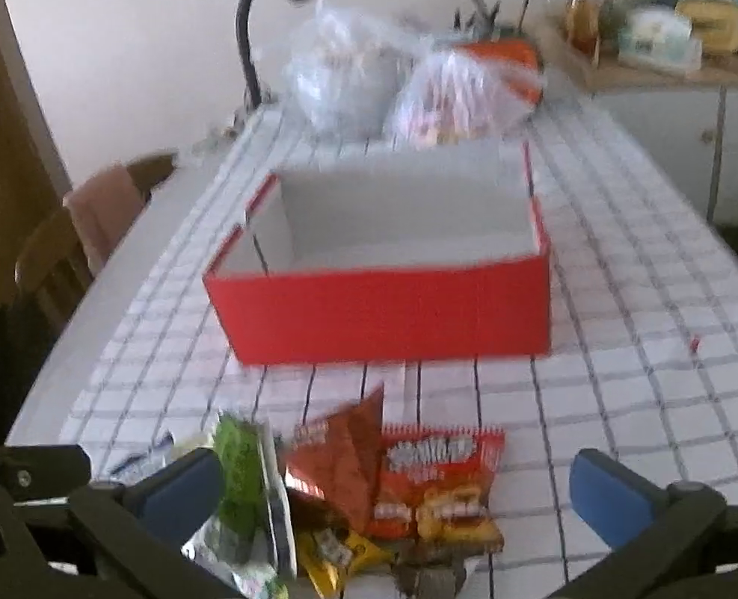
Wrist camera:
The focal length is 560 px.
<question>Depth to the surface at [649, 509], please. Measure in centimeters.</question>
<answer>8.3 centimeters</answer>
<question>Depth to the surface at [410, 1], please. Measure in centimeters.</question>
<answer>109.5 centimeters</answer>
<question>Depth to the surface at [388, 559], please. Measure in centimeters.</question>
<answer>31.8 centimeters</answer>
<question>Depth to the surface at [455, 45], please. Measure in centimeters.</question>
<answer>79.5 centimeters</answer>
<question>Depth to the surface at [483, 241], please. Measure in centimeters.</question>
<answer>59.0 centimeters</answer>
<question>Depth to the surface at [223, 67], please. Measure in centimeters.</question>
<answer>118.9 centimeters</answer>
